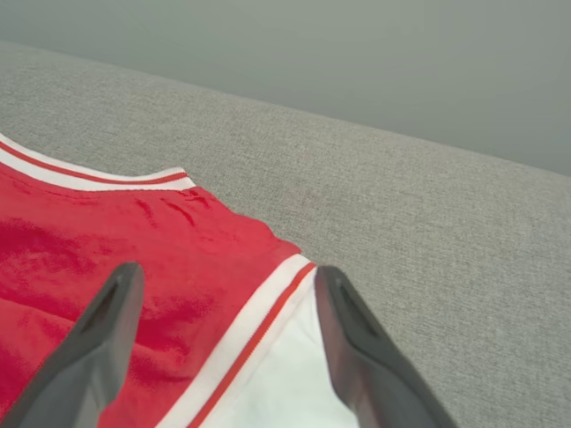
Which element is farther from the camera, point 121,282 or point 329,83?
point 329,83

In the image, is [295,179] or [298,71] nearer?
[295,179]

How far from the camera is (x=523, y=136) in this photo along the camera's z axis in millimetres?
507

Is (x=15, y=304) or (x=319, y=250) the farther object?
(x=319, y=250)

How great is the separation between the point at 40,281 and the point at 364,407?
0.15m

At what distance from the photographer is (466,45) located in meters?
0.46

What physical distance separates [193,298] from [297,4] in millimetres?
392

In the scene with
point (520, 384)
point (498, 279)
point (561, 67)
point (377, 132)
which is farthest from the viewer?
point (561, 67)

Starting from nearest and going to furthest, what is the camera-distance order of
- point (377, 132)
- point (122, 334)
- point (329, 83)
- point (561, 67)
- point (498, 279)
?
point (122, 334)
point (498, 279)
point (377, 132)
point (561, 67)
point (329, 83)

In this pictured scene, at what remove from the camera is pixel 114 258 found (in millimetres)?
179

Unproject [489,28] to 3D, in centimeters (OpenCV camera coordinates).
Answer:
(18.8, -17.3, 44.4)

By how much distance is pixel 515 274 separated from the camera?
0.25 meters

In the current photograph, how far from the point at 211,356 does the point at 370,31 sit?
0.41m

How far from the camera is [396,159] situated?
321mm

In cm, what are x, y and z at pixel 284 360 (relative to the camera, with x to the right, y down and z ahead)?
(-0.1, 6.1, 17.9)

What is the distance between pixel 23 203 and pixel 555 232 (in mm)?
303

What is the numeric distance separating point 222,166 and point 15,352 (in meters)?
0.16

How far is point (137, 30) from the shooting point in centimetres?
53.5

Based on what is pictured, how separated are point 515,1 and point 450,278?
12.26 inches

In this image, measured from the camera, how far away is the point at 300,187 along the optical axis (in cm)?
26.9

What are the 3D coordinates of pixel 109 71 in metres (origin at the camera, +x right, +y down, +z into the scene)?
(-0.141, -0.115, 0.336)

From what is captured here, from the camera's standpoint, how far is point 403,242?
25.1 cm

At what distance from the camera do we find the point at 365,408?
3.04 inches
